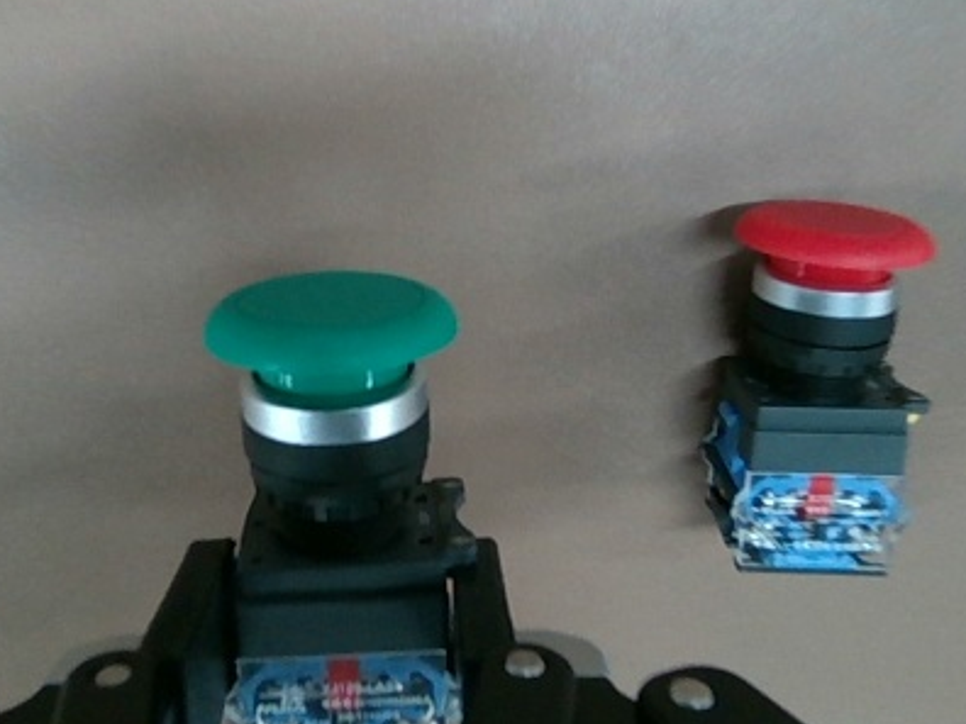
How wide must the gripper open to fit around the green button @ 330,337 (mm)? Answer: 37
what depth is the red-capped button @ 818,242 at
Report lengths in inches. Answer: 7.5
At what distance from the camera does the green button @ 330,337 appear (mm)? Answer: 138
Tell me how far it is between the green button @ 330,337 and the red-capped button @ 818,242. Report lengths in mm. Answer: 109
